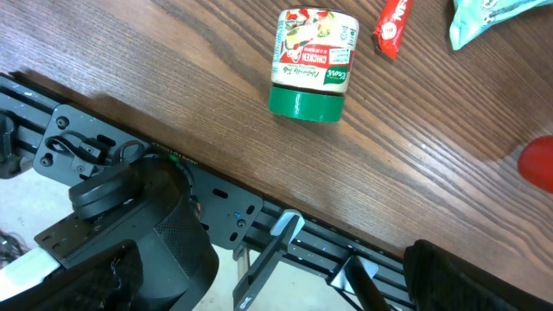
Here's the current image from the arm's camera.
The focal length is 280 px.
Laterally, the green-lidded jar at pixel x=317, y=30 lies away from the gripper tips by three centimetres right.
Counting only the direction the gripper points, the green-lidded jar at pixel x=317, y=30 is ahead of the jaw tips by sixteen centimetres.
